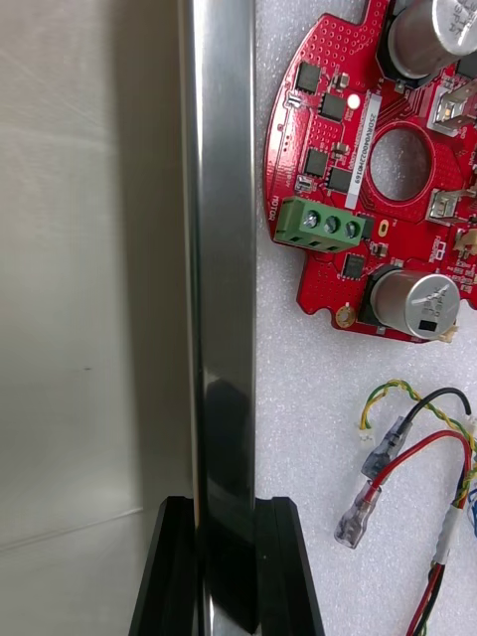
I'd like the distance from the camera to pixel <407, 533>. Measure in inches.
Maybe 7.8 in.
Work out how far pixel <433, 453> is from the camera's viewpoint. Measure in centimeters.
About 19.4 cm.
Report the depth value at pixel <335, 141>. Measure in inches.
About 5.6 in from the camera.
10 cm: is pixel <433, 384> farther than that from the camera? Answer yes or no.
Yes.
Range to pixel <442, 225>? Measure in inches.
6.2 in from the camera.
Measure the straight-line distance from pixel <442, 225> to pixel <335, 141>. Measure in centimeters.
About 5.8 cm apart.
